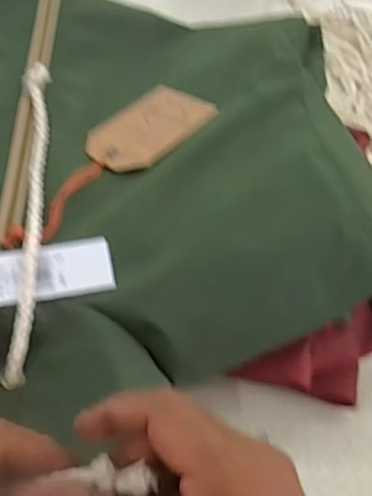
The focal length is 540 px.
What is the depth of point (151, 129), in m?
0.409
